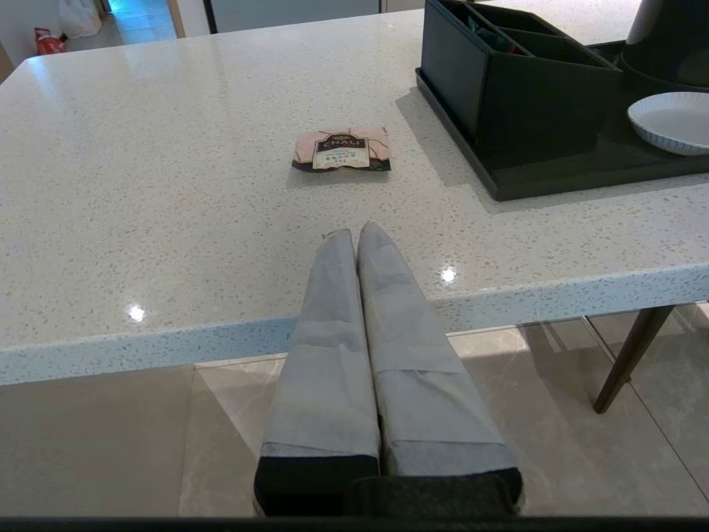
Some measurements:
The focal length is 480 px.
The estimated depth of the point at (x=588, y=324) from the camera is 139 cm.
Between the point at (x=213, y=214) and the point at (x=383, y=108), the one that lies farther from the camera is the point at (x=383, y=108).
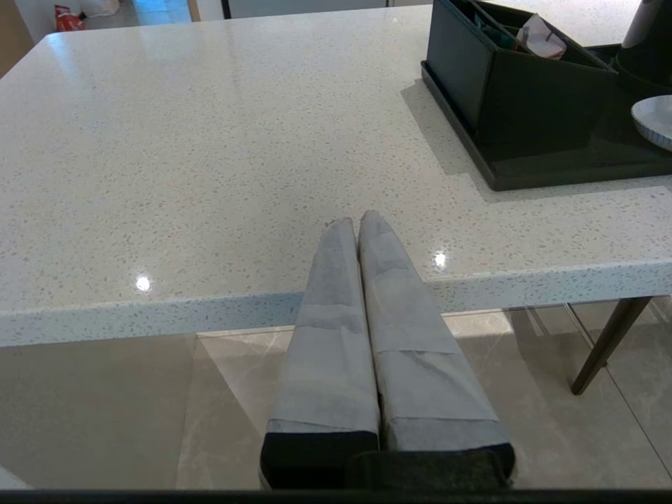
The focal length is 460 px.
The estimated depth of the point at (x=288, y=115) from the camera is 50 cm.
Between the point at (x=66, y=37) and the point at (x=7, y=136), the one that lies farther from the camera is the point at (x=66, y=37).
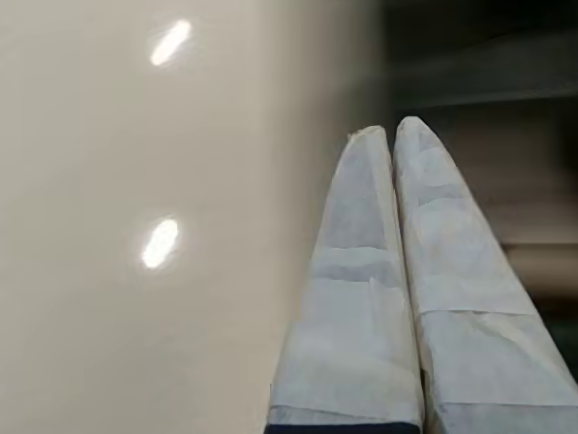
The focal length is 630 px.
The estimated depth of the point at (x=213, y=323) from the camera is 32 cm.
Between the point at (x=15, y=269) and the point at (x=266, y=359), the one that lies farther from the camera is the point at (x=15, y=269).
